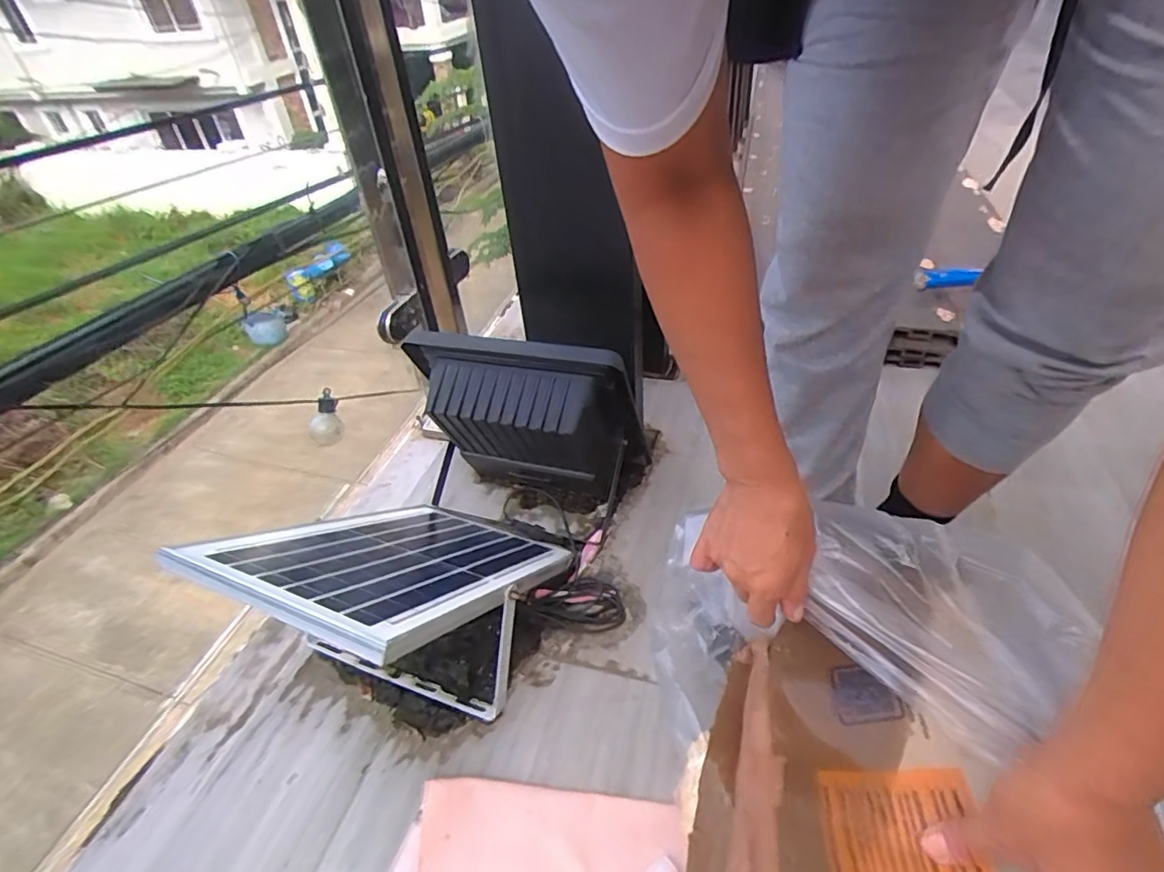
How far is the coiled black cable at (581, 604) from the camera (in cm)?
66.6
